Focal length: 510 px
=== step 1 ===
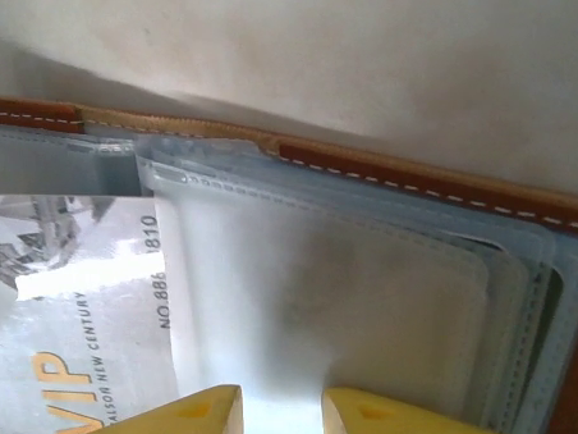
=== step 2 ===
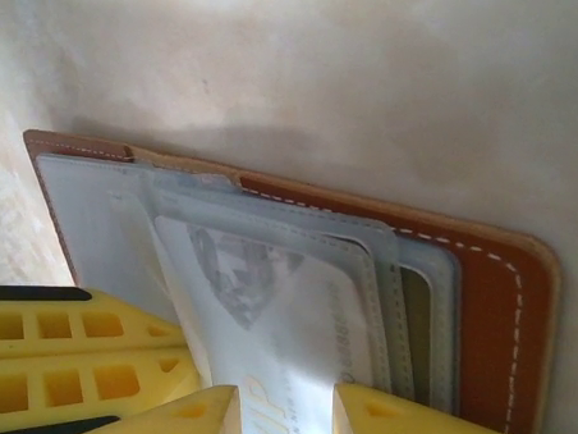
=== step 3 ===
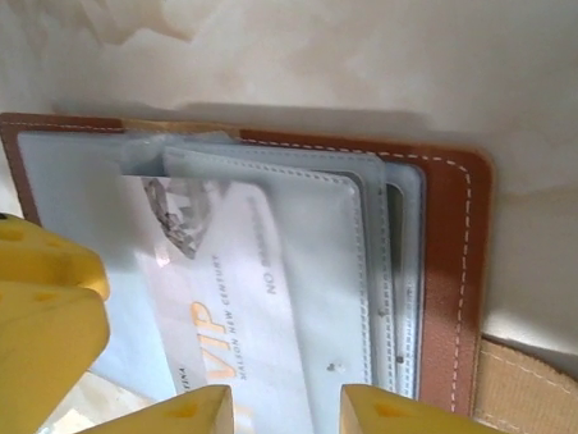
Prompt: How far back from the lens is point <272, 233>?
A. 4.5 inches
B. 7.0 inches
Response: A

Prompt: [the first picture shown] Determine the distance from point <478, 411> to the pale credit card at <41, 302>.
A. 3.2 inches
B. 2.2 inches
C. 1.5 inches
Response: A

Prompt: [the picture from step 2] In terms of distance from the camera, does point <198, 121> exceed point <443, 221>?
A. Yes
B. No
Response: A

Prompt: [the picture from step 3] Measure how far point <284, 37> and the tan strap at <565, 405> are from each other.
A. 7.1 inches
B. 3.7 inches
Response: B

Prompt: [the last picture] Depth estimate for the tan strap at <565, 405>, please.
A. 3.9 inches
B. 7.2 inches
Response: A

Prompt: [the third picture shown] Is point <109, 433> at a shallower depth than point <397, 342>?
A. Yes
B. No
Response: A

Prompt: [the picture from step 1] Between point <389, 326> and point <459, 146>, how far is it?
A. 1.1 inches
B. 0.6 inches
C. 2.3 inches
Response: A

